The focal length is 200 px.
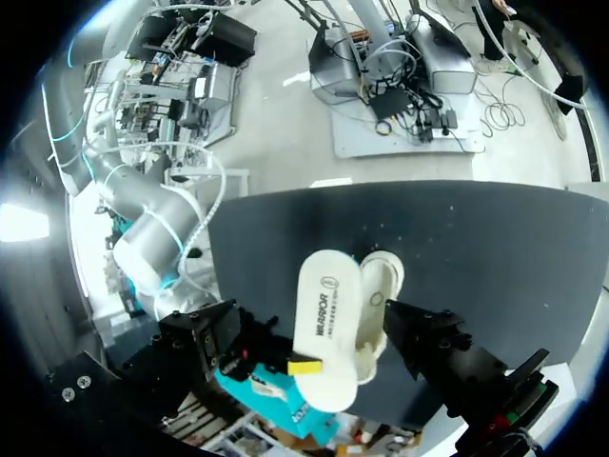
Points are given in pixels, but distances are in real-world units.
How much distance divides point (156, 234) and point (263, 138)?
138.0 centimetres

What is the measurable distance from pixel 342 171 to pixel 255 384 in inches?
43.49

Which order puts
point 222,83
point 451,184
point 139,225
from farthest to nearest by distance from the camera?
point 222,83 → point 451,184 → point 139,225

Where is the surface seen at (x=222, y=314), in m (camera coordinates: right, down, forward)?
(-0.040, 0.037, 0.080)

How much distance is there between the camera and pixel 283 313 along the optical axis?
19.58 inches

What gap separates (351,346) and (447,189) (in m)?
0.265

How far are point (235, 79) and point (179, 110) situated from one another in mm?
717

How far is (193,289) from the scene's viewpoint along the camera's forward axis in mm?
280

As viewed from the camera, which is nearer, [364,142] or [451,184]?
[451,184]

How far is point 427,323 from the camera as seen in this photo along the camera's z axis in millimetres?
67

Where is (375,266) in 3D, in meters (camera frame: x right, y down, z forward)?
(0.100, 0.049, 0.295)

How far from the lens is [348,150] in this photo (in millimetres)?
993

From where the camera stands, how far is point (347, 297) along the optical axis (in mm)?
178

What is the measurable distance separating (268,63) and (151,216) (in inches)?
69.70

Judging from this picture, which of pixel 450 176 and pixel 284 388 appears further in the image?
pixel 450 176

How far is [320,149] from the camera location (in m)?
1.162

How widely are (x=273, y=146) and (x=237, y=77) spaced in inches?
39.64

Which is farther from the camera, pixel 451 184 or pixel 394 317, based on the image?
pixel 451 184

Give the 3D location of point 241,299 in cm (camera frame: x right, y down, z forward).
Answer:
(-21.8, 20.9, 59.2)

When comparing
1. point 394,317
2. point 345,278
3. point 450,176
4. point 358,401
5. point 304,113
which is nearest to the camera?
point 394,317

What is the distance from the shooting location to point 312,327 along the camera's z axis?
0.199 metres

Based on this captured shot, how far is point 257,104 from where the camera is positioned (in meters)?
1.378

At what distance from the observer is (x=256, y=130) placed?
1.421 m
